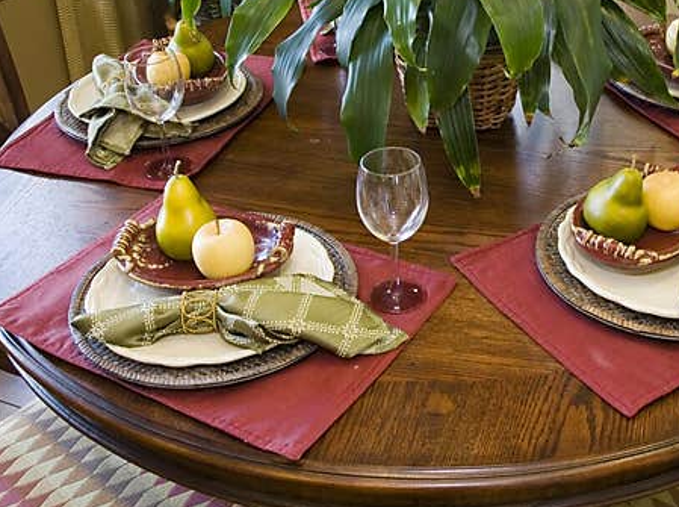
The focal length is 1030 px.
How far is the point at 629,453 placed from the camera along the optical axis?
92 cm

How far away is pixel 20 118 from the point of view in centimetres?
179

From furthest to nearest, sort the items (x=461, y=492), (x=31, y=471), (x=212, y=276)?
(x=31, y=471)
(x=212, y=276)
(x=461, y=492)

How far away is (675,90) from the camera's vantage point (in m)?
1.46

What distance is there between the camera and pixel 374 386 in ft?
3.33

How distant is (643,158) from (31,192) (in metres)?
0.81

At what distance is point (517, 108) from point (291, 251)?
1.76ft

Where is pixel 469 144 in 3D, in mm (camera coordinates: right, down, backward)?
(159, -133, -1249)

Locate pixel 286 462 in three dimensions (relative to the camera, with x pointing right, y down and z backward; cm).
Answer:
(-5, 19, -95)

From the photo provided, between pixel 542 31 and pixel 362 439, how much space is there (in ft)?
1.56

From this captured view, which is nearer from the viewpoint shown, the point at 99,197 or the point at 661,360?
the point at 661,360

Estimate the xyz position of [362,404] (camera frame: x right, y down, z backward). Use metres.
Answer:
(0.02, 0.14, -1.00)

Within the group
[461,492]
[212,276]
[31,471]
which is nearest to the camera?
[461,492]

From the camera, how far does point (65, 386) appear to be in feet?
3.51

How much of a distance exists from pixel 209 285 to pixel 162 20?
2.25 meters

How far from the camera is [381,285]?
1.16 meters

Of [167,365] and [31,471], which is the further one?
[31,471]

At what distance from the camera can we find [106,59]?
1.54m

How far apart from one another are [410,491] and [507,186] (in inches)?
20.6

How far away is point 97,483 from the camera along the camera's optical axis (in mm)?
1306

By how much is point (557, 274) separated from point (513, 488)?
294 millimetres

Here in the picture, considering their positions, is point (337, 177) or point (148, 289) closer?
point (148, 289)

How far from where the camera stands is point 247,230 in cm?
116
